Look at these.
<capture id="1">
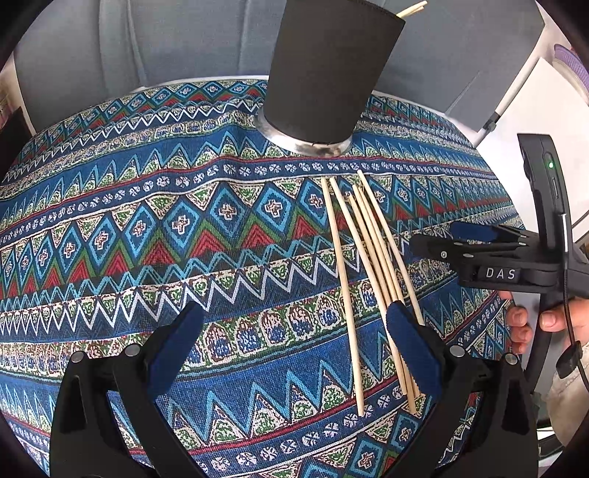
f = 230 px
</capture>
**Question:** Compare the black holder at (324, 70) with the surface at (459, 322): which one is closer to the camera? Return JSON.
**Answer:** {"result": "black holder at (324, 70)"}

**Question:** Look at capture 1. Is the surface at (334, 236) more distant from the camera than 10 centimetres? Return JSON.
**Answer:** {"result": true}

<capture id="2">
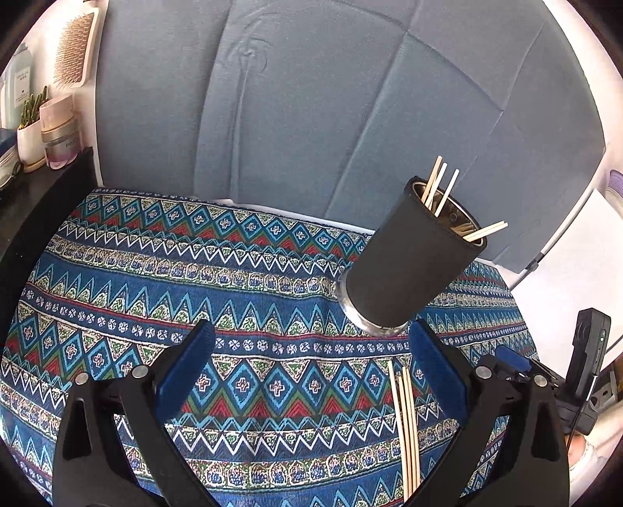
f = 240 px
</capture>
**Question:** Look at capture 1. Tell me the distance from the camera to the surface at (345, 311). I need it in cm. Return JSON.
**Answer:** {"result_cm": 15.2}

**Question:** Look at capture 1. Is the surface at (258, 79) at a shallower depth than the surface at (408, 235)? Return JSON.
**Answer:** {"result": false}

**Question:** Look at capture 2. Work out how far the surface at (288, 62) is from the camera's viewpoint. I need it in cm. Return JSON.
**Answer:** {"result_cm": 20.5}

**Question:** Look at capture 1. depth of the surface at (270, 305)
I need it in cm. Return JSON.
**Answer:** {"result_cm": 14.3}

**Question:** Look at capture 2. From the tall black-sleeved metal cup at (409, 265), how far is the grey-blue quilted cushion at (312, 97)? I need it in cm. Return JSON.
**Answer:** {"result_cm": 21.8}

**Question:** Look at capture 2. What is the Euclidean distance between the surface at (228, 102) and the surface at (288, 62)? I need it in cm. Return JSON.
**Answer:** {"result_cm": 8.6}

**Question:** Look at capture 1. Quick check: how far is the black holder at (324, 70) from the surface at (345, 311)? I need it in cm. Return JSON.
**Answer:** {"result_cm": 18.9}

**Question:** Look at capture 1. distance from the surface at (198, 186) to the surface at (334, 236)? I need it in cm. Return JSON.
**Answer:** {"result_cm": 11.7}

